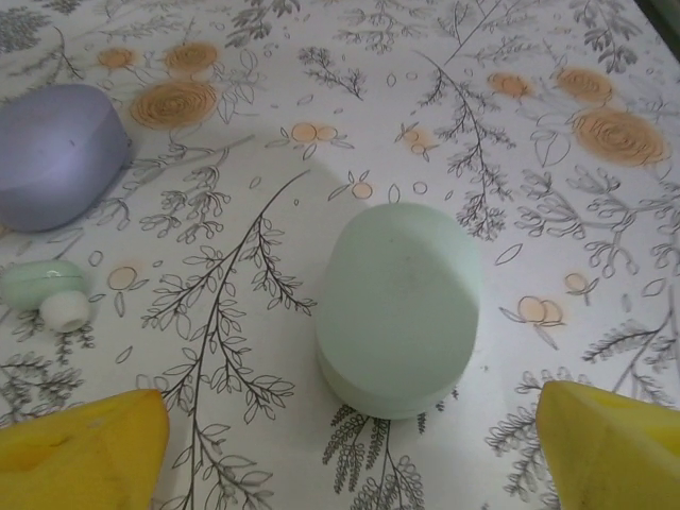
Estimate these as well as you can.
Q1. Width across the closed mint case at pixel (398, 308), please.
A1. I'd say 0.039 meters.

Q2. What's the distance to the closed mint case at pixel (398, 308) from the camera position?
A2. Approximately 0.102 meters.

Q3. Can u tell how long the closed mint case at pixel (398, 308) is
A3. close to 0.059 meters

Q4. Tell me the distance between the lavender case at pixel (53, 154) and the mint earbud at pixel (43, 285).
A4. About 0.044 meters, straight-line.

